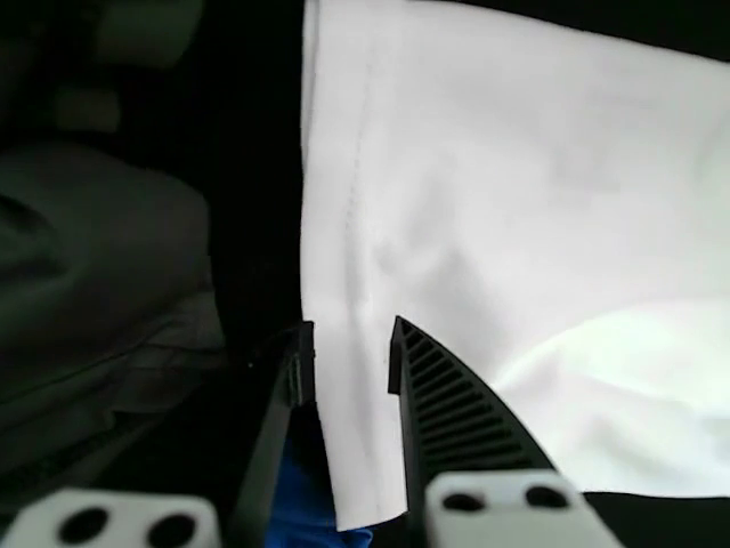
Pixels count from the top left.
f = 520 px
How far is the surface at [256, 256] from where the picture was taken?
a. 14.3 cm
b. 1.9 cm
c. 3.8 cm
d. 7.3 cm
a.

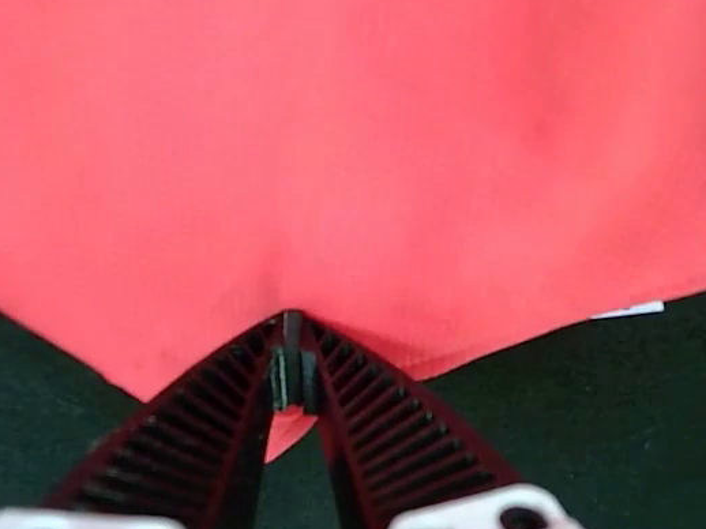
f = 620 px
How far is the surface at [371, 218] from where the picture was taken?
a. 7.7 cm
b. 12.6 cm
b.

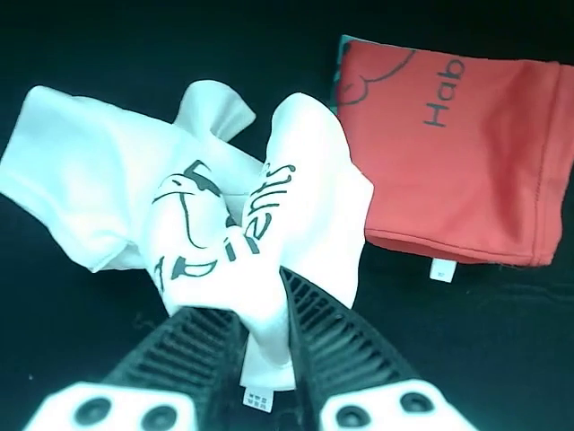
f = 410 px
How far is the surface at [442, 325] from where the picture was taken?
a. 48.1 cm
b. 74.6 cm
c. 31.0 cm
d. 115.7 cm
c.

